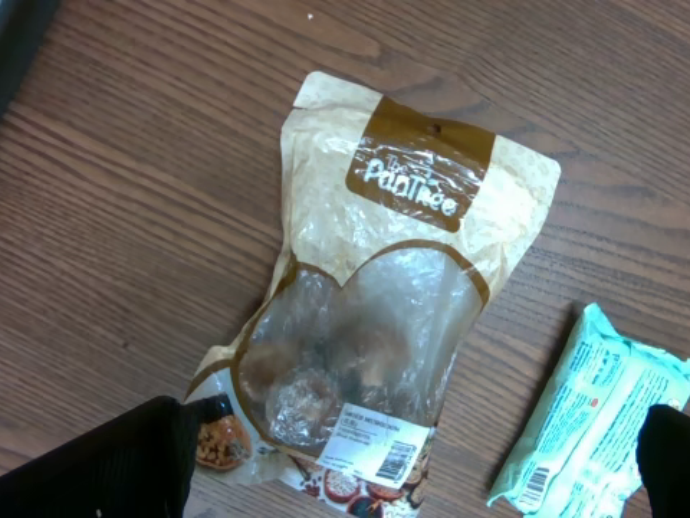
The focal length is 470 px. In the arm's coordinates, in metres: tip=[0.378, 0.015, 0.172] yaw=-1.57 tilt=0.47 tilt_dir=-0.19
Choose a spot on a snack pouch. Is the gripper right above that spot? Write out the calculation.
Snack pouch: pixel (419, 194)
Going straight down, the gripper lands at: (384, 326)
Error right in the picture ≈ 0.018 m
Error up in the picture ≈ 0.070 m
Picture right, in the arm's axes = (cos(yaw), sin(yaw)) = (cos(-1.57), sin(-1.57)) = (0.001, -1.000)
Picture up, in the arm's axes = (-sin(yaw), cos(yaw)) = (1.000, 0.001)
Move = error right × picture right + error up × picture up = 0.018 × (0.001, -1.000) + 0.070 × (1.000, 0.001) = (0.070, -0.018) m
Target = tip + move = (0.378, 0.015) + (0.070, -0.018) = (0.448, -0.003) m
Distance to move = √(0.070² + (-0.018)²) = 0.072 m
Lined up (within 0.02 m)? 0.072 ≥ 0.02, so no
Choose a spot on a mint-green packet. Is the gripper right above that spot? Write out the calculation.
Mint-green packet: pixel (569, 476)
Going straight down, the gripper lands at: (384, 326)
Error right in the picture ≈ 0.106 m
Error up in the picture ≈ -0.087 m
Picture right, in the arm's axes = (cos(yaw), sin(yaw)) = (cos(-1.57), sin(-1.57)) = (0.001, -1.000)
Picture up, in the arm's axes = (-sin(yaw), cos(yaw)) = (1.000, 0.001)
Move = error right × picture right + error up × picture up = 0.106 × (0.001, -1.000) + (-0.087) × (1.000, 0.001) = (-0.087, -0.106) m
Target = tip + move = (0.378, 0.015) + (-0.087, -0.106) = (0.291, -0.091) m
Distance to move = √((-0.087)² + (-0.106)²) = 0.137 m
Lined up (within 0.02 m)? 0.137 ≥ 0.02, so no
